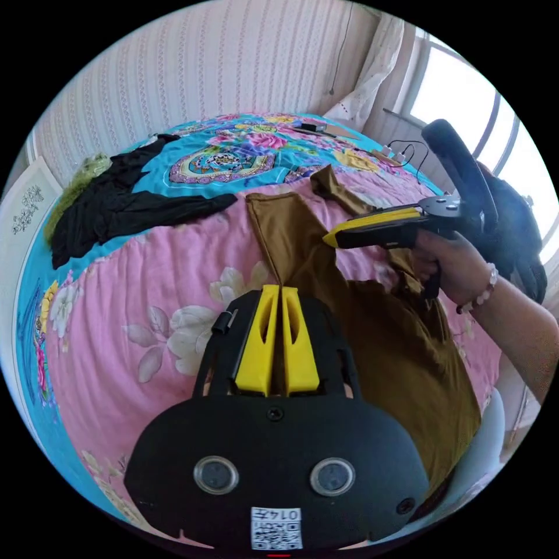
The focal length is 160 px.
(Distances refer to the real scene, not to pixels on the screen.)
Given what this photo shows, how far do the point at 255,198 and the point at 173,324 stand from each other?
0.27m

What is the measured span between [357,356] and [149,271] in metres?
0.35

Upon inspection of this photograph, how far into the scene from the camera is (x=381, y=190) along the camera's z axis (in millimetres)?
434

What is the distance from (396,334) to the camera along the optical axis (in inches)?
8.43

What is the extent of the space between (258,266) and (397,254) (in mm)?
267

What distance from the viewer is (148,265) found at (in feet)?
0.74

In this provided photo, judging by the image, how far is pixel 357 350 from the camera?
0.675 feet

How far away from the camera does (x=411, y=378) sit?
19.0 cm

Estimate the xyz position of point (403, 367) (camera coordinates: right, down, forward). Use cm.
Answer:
(19.2, 12.9, 19.8)

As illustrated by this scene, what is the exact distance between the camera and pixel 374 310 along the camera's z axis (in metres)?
0.23

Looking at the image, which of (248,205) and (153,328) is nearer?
(153,328)

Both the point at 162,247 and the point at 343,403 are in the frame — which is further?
the point at 162,247

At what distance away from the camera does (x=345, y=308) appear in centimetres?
22.6

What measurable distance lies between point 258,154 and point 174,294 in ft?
1.75

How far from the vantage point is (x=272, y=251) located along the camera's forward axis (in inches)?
9.57

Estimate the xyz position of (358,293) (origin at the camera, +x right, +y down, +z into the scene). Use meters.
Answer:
(0.117, 0.013, 0.238)

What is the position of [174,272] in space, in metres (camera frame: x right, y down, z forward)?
(-0.169, -0.020, 0.225)

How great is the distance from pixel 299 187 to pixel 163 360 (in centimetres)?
44.6

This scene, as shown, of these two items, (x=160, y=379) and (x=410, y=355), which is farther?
(x=410, y=355)

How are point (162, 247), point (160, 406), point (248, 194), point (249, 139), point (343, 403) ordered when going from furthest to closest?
point (249, 139)
point (248, 194)
point (162, 247)
point (160, 406)
point (343, 403)

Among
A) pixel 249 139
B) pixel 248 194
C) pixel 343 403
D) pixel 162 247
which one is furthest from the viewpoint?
pixel 249 139

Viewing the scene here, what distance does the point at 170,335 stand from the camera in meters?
0.18

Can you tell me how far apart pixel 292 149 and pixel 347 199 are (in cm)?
39.0
